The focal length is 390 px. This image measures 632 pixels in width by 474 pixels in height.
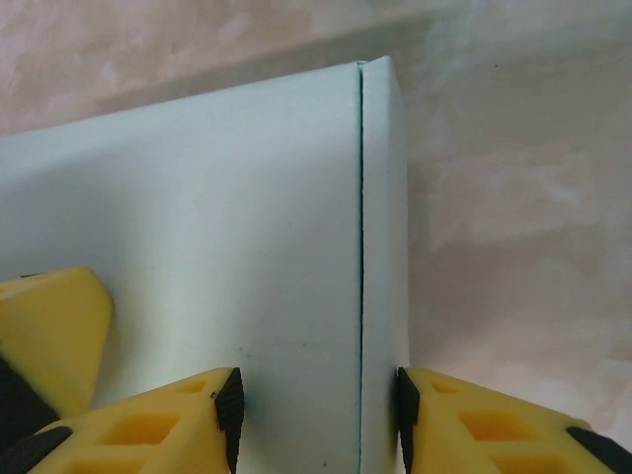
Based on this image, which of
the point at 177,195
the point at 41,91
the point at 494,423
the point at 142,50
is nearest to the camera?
the point at 494,423

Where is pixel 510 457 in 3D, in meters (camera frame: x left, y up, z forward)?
(-0.029, -0.032, 0.057)

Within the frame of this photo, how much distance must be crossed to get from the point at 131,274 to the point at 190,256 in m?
0.023

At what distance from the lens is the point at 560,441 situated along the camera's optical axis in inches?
2.30

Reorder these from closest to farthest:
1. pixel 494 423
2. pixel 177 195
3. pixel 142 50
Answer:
pixel 494 423, pixel 177 195, pixel 142 50

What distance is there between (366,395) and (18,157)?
15.8 cm

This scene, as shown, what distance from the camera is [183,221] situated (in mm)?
120

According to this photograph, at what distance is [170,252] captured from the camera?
4.73 inches

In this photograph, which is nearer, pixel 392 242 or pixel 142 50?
pixel 392 242

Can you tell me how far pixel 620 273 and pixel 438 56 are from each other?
10.0 cm

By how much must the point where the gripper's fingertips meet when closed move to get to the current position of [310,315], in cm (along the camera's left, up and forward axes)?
(0.2, 1.6, 0.8)

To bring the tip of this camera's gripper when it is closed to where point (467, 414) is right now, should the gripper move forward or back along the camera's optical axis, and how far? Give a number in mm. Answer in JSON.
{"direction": "back", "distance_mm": 24}

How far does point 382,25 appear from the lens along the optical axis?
162 millimetres

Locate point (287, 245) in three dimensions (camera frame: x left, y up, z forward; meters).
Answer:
(0.008, -0.001, 0.107)

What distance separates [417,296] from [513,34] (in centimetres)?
10.4

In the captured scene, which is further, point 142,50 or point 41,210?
point 142,50

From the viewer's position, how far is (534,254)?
0.430 feet

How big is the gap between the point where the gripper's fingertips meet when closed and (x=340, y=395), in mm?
6

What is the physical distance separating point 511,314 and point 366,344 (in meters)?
0.064

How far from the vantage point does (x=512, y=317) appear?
13.1cm

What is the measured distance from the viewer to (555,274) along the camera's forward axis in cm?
12.8

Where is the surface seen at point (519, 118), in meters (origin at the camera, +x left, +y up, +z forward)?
(-0.073, 0.044, 0.139)

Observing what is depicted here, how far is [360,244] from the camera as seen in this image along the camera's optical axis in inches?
3.98

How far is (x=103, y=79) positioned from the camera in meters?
0.216

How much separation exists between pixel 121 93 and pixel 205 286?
0.499ft

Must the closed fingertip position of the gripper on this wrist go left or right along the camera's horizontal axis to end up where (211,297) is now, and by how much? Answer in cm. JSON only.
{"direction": "left", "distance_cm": 3.1}
